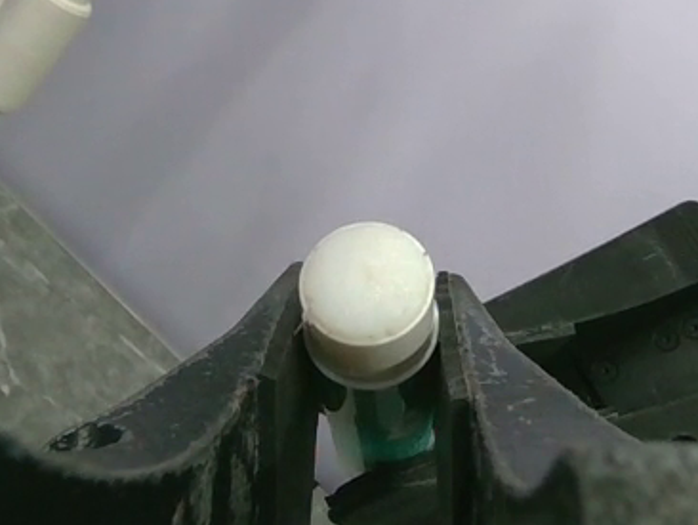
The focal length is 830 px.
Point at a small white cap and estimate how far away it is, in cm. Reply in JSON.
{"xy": [367, 285], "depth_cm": 12.0}
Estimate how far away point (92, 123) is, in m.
0.870
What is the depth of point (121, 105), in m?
0.862
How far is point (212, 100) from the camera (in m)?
0.843
